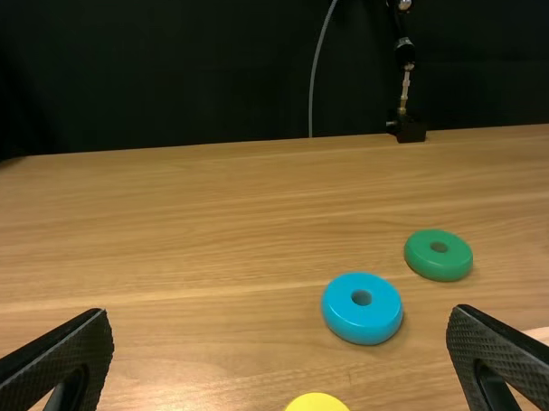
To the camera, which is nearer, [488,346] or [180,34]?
[488,346]

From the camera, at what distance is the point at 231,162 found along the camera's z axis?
21.20 inches

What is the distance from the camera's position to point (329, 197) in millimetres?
441

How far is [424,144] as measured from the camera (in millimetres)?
573

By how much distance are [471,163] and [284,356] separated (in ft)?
1.355

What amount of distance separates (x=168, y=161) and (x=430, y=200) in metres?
0.380

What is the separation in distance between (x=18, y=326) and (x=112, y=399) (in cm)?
11.7

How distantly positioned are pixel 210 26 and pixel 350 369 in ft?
1.877

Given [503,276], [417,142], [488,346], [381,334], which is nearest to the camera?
[488,346]

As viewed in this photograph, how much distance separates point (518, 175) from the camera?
471 mm

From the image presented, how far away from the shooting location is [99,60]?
0.608m

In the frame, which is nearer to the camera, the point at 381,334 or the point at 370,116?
the point at 381,334

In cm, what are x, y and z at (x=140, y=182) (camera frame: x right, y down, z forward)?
(-18.7, -3.3, 49.2)

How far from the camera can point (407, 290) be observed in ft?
0.994

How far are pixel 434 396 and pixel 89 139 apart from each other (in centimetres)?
69.4

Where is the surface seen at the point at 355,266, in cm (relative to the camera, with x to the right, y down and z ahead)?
(7.6, 5.6, 33.1)

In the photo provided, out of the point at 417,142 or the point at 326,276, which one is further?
the point at 417,142

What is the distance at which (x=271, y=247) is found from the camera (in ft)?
1.180

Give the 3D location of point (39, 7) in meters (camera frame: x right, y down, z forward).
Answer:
(-0.381, -0.321, 0.562)

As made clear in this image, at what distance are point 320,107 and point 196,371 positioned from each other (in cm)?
55.4

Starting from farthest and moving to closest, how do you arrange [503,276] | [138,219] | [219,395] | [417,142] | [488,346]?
[417,142], [138,219], [503,276], [219,395], [488,346]

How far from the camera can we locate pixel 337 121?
0.701 metres

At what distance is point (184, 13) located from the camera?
1.913 ft
